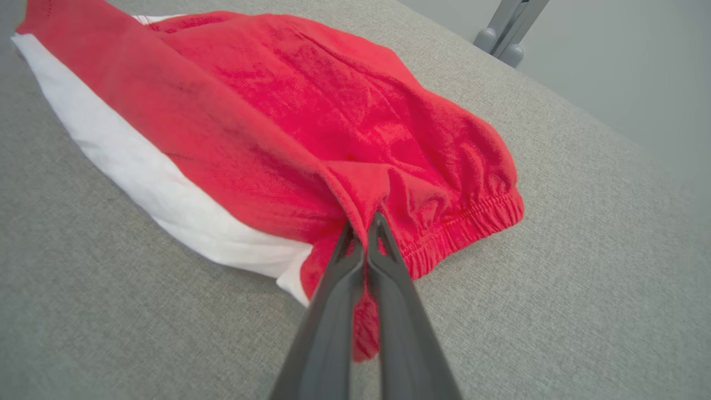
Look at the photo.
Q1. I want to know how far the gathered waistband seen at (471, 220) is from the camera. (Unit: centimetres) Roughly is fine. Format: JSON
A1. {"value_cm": 15}

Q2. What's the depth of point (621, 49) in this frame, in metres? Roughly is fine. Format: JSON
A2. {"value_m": 0.48}

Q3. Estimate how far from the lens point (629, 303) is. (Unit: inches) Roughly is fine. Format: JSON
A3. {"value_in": 7}

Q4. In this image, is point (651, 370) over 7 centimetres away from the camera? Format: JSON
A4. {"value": true}

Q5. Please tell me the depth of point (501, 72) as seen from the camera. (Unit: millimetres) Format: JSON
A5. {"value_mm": 297}

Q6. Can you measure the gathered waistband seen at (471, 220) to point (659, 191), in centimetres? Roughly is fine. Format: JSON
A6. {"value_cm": 25}

